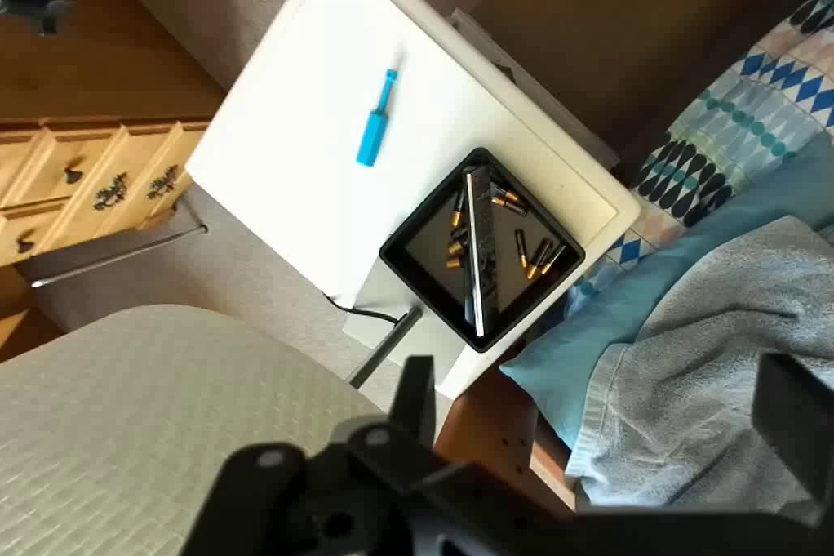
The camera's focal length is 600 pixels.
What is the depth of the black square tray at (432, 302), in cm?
67.3
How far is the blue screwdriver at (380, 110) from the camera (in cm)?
67.9
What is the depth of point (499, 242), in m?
0.708
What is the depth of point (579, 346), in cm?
68.5
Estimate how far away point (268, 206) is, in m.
0.764
